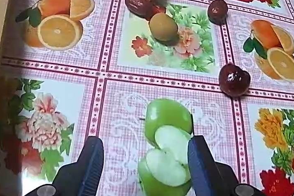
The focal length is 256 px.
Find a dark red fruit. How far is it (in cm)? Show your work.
Pixel: (233, 79)
Endpoints: (226, 95), (240, 68)
Apparent size = sqrt((240 - 226)**2 + (95 - 68)**2) = 30 px
True size ~ 2.7 cm
Depth = focal length * true size / apparent size = 256 * 2.7 / 30 = 23.0 cm
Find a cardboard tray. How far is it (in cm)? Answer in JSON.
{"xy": [4, 20], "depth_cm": 19.5}
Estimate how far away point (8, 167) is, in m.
0.162
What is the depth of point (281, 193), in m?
0.177
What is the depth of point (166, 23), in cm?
23.5
